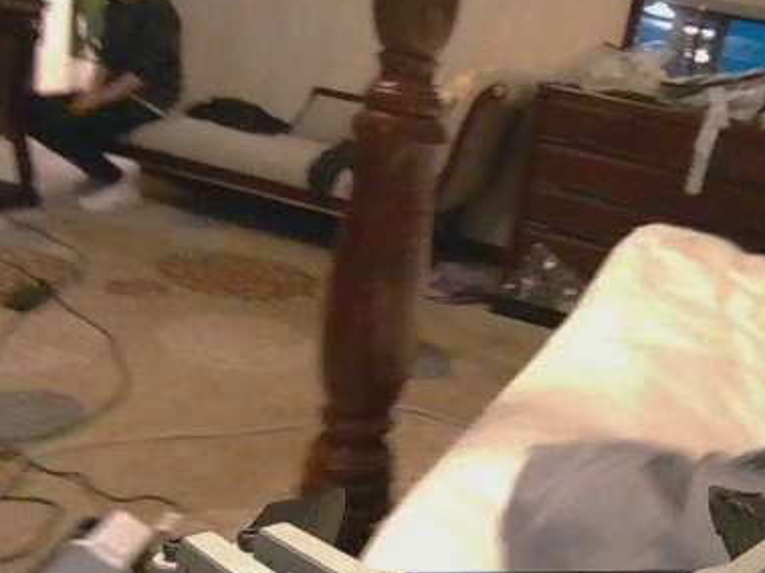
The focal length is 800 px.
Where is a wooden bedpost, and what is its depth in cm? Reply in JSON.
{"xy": [388, 172], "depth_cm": 72.6}
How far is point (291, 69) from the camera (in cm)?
402.1
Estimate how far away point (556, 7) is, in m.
3.602
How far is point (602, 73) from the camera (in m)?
3.204
